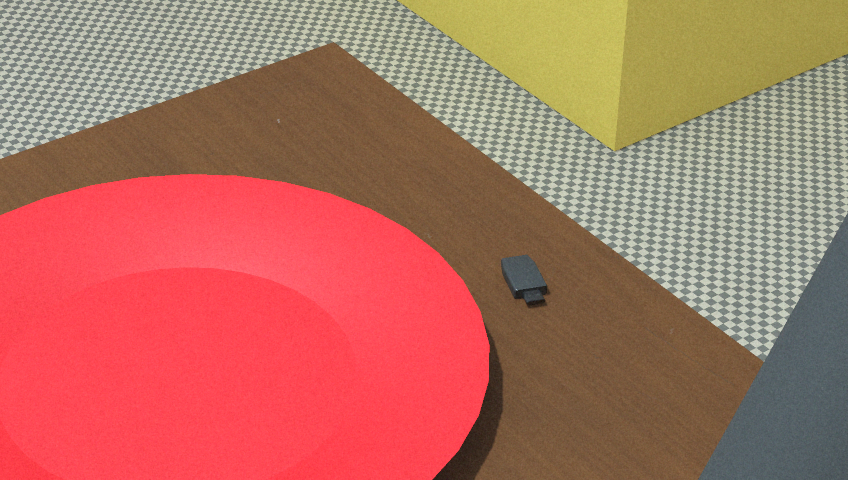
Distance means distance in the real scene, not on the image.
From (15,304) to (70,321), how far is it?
0.079ft

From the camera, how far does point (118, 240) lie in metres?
0.839

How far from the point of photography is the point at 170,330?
800 millimetres

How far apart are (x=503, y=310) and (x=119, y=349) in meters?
0.158

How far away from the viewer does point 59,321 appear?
80.3 centimetres

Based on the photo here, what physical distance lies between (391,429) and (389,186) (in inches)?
6.96

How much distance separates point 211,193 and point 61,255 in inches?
2.85

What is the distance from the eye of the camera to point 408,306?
80.3 centimetres

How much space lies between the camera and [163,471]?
73.3 centimetres

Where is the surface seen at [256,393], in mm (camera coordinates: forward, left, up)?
(769, 65, -60)

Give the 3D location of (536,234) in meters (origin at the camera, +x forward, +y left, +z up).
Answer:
(0.865, -0.049, 0.002)

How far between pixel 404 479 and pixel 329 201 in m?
0.176

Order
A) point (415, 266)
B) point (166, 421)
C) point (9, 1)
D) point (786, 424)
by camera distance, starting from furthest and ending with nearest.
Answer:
1. point (9, 1)
2. point (415, 266)
3. point (166, 421)
4. point (786, 424)

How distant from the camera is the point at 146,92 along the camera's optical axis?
2664mm

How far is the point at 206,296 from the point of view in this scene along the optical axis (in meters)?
0.818

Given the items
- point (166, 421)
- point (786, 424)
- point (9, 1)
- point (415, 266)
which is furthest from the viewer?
point (9, 1)

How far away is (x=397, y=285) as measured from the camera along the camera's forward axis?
0.813 metres

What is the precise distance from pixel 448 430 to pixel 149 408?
4.62 inches

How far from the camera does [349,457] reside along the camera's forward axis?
73.3 centimetres

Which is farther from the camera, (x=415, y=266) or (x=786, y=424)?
(x=415, y=266)

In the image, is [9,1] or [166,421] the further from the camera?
[9,1]

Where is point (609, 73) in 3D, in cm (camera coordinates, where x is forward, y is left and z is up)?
(251.2, -23.6, 21.2)
